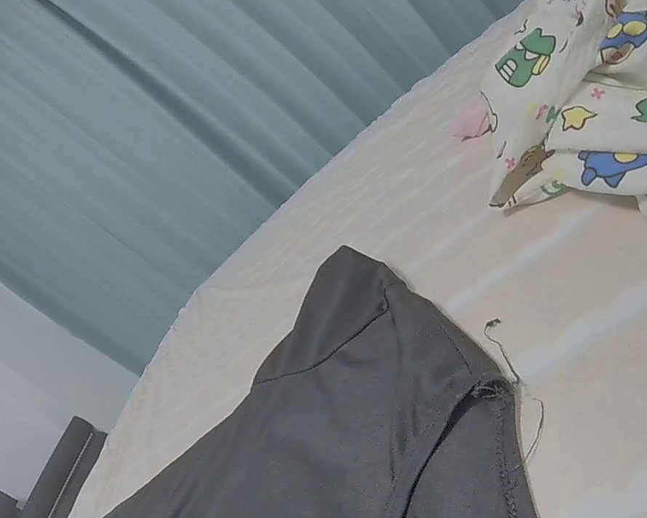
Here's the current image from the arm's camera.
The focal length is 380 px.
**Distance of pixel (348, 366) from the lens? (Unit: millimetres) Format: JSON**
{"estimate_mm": 271}

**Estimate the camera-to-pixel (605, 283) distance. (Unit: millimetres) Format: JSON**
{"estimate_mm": 158}

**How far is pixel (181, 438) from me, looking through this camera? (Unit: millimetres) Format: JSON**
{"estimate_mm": 458}

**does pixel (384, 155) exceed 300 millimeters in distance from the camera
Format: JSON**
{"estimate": true}

